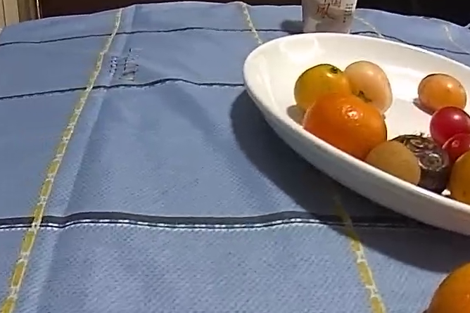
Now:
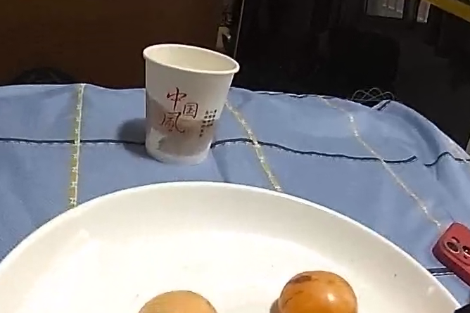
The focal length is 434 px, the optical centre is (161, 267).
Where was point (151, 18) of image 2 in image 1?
out of view
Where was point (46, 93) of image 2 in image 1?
[213, 6]
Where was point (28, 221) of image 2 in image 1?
[240, 61]
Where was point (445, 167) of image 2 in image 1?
out of view
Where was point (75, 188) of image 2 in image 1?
hidden
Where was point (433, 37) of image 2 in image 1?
out of view
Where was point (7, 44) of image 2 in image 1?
out of view
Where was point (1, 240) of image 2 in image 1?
[225, 69]
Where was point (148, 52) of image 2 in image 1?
out of view
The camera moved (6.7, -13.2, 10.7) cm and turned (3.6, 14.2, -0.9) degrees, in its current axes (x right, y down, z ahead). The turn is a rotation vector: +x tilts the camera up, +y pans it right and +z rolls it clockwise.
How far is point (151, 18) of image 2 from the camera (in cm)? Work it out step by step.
Match in image 1: out of view, so can't triangulate
Depth ≈ 98.0 cm
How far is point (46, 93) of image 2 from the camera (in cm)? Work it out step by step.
Match in image 1: (213, 6)
Lens distortion: too large to triangulate
Depth ≈ 40.0 cm
